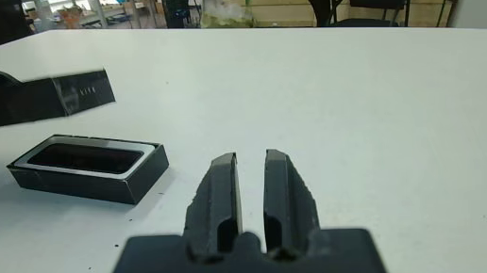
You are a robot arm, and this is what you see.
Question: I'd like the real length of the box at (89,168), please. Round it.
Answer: 11 cm.

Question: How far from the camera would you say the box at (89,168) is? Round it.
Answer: 20 cm.

